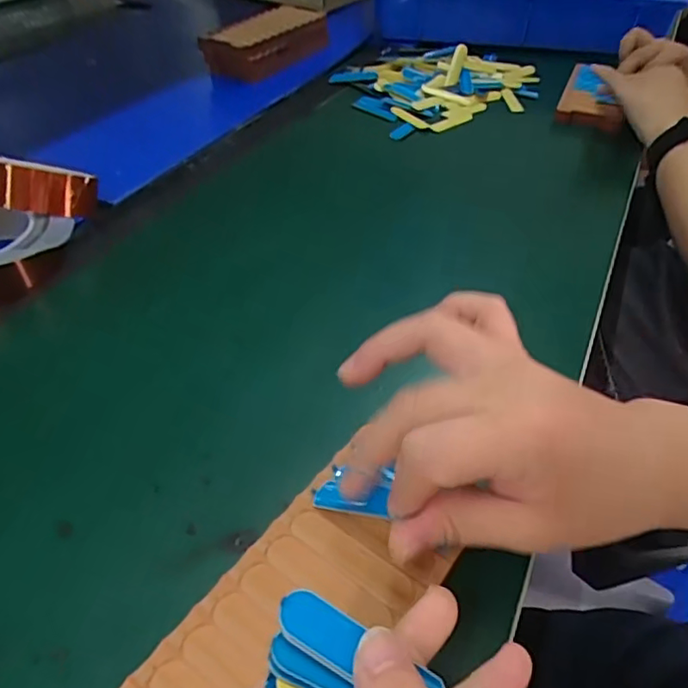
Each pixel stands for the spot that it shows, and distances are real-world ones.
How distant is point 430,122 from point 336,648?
1.839 ft

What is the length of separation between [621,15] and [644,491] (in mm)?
847

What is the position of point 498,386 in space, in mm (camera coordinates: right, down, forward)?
(59, 16, 211)

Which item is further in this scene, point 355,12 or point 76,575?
point 355,12

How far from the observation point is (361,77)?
0.670 m

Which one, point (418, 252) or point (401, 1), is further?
point (401, 1)

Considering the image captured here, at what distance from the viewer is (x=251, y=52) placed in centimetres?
66.8

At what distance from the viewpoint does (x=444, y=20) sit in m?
0.824

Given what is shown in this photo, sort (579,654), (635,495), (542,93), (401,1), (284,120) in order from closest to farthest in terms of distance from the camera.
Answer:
(635,495) → (579,654) → (284,120) → (542,93) → (401,1)

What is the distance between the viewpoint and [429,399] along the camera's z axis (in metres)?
0.215

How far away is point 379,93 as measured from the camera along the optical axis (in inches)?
25.46

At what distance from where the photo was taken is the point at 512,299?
60.6cm

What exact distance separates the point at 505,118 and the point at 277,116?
25.8 centimetres

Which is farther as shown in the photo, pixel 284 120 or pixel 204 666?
pixel 284 120

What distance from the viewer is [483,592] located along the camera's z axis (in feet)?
0.838

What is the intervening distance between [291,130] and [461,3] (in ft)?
1.289

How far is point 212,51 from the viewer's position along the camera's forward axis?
2.259 ft

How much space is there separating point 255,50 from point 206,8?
15.99 inches

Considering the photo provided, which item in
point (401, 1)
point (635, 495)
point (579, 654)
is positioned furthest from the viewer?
point (401, 1)

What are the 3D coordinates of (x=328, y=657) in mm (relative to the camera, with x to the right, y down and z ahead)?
(-5, 97, 170)

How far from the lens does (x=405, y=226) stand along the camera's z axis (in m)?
0.591

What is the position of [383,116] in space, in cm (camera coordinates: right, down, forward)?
(4.4, -25.1, 61.8)

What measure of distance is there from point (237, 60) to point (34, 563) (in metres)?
0.614
